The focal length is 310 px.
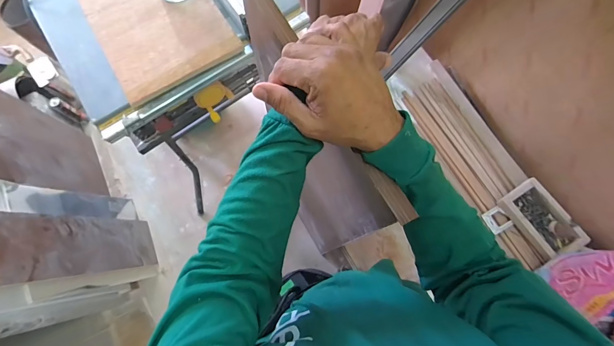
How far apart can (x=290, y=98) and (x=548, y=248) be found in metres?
0.869

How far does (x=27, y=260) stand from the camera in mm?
931

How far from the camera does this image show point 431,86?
102.9 centimetres

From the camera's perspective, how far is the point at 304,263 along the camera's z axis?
1415 mm

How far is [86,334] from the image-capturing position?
1478 mm

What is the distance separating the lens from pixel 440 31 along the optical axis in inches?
41.42

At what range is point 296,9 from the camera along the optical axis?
2.819 feet

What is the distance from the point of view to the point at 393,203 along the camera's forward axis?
338 millimetres

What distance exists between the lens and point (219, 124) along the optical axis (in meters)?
1.586

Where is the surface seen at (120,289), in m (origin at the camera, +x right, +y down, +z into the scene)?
(-0.825, 0.515, 1.386)

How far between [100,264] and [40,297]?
218mm

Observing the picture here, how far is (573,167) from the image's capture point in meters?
0.838

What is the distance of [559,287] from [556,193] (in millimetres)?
297

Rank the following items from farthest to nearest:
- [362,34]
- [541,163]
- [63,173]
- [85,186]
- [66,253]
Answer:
[85,186] > [63,173] > [66,253] > [541,163] > [362,34]

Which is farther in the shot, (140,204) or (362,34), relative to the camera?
(140,204)

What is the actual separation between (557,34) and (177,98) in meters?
0.936

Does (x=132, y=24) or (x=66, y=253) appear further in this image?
(x=66, y=253)

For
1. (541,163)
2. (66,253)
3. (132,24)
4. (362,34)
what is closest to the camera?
(362,34)

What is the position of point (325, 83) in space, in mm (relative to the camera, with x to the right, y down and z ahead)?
(17, -82, 288)

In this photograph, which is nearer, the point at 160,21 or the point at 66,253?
the point at 160,21

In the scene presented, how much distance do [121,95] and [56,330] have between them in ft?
4.574

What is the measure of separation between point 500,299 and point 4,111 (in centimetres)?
159.2

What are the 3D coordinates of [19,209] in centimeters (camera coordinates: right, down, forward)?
(-92.7, 11.8, 101.2)
